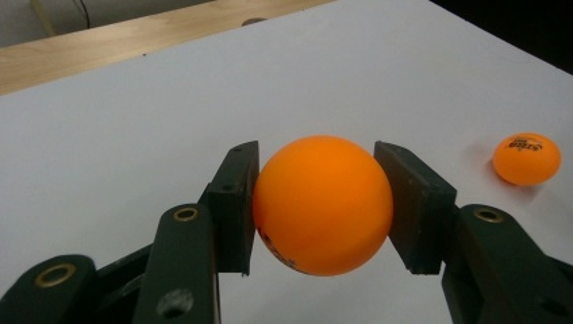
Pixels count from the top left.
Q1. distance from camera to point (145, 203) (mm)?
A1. Approximately 183mm

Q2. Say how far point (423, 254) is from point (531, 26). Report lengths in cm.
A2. Approximately 56.3cm

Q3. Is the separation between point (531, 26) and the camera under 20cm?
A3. Nope

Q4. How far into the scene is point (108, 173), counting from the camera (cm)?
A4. Approximately 19.2cm

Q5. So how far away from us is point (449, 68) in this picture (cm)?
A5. Approximately 32.4cm

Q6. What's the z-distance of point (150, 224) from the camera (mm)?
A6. Approximately 175mm

